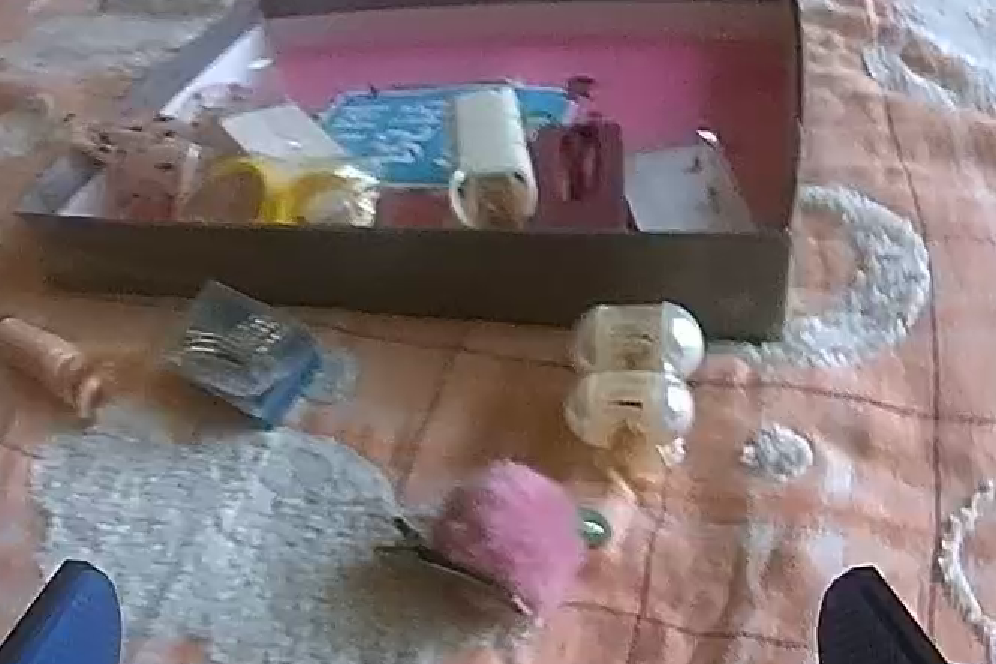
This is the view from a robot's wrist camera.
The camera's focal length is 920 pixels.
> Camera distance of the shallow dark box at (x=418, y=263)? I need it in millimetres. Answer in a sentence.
The camera sees the shallow dark box at (x=418, y=263) at a depth of 294 millimetres.
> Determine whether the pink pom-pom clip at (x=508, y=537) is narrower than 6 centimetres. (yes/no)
yes
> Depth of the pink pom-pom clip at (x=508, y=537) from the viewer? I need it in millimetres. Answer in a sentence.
The depth of the pink pom-pom clip at (x=508, y=537) is 213 millimetres.
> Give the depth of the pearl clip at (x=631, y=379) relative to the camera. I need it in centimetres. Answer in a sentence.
The pearl clip at (x=631, y=379) sits 24.3 centimetres from the camera.
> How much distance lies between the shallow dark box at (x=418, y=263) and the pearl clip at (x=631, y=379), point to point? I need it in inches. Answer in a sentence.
Between the shallow dark box at (x=418, y=263) and the pearl clip at (x=631, y=379), the distance is 3.4 inches.
